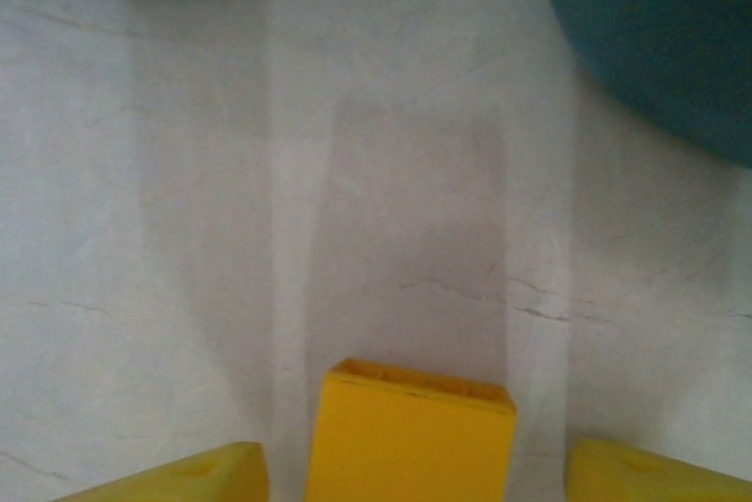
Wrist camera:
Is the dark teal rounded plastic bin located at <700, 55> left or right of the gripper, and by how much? 3 cm right, more or less.
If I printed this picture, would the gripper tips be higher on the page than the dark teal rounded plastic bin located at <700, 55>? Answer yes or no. No.
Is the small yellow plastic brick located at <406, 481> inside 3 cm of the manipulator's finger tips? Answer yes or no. yes
